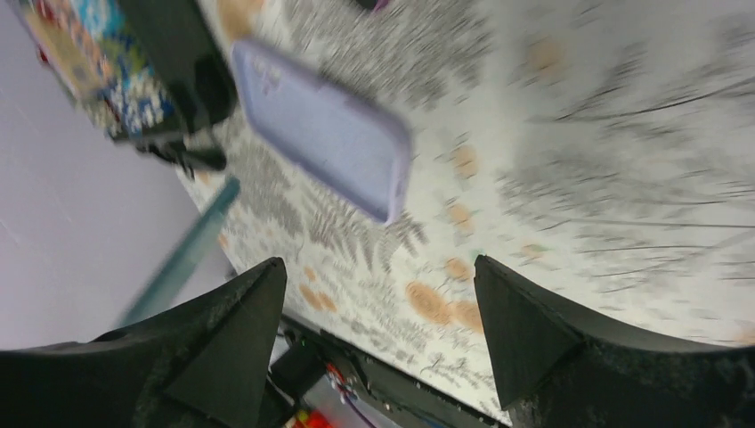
Prompt: distance gripper fingertips→the lilac case at (339, 137) in centimeters? Leave out the unit.
Response: 12.3

